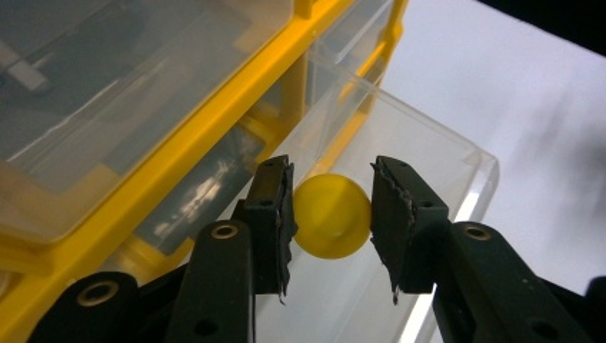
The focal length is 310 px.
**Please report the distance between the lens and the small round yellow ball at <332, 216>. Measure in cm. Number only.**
8.6

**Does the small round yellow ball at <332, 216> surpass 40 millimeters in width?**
no

